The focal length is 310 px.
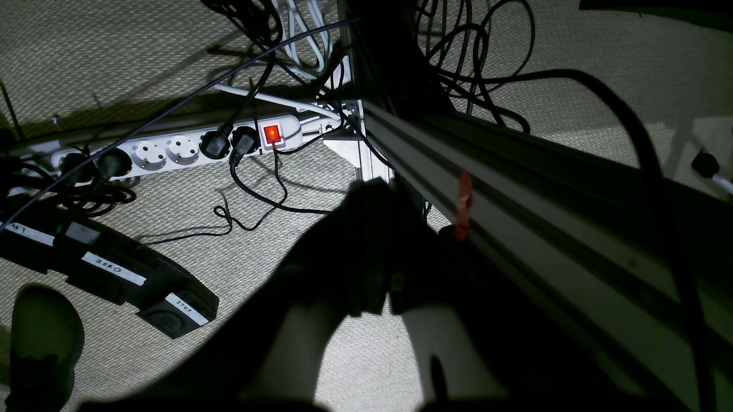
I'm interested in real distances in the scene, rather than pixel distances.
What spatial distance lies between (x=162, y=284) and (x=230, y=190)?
0.704 feet

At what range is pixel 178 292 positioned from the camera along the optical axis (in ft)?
1.878

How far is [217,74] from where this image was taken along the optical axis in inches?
18.49

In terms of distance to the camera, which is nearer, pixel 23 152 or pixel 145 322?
pixel 23 152

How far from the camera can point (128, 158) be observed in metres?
0.443

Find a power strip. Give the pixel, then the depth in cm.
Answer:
[171,148], 44.8 cm

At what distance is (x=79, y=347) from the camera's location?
57.9 cm

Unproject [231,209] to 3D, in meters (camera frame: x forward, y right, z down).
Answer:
(0.567, -0.257, 0.000)

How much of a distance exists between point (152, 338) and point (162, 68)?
0.524 m

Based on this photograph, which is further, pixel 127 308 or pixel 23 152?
pixel 127 308

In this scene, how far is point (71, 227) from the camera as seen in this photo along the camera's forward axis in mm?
480

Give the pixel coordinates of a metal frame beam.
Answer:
(543, 229)

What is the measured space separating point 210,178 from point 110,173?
0.134 meters

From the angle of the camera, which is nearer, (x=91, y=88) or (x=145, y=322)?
(x=91, y=88)

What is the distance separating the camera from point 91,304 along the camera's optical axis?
0.568 m

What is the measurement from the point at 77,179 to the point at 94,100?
0.386ft

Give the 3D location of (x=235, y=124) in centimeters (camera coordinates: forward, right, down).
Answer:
(46.3, -20.5, -12.7)

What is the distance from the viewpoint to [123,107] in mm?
462

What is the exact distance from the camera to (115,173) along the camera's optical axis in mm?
446
